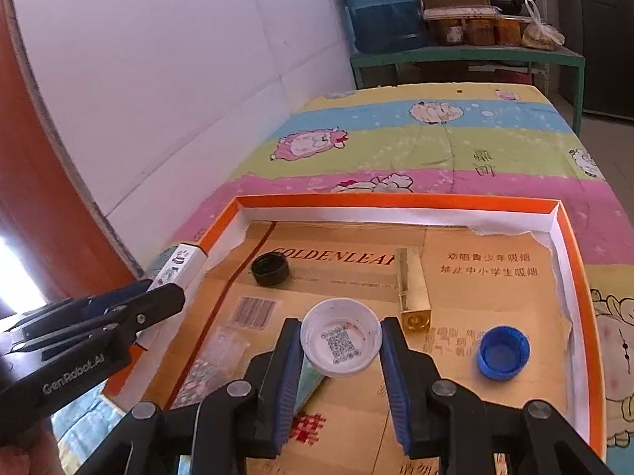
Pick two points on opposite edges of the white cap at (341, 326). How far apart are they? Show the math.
True size ≈ 2.9 cm
Endpoints: (341, 297), (341, 376)
Apparent size = 376 − 297 = 79 px
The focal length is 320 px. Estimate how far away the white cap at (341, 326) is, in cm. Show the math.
Distance from the camera = focal length × true size / apparent size = 320 × 2.9 / 79 = 11.7 cm
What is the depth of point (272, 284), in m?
0.244
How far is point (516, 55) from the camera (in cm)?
77.7
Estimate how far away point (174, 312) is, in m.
0.170
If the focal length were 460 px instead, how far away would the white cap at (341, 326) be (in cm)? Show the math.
Distance from the camera = focal length × true size / apparent size = 460 × 2.9 / 79 = 16.9 cm
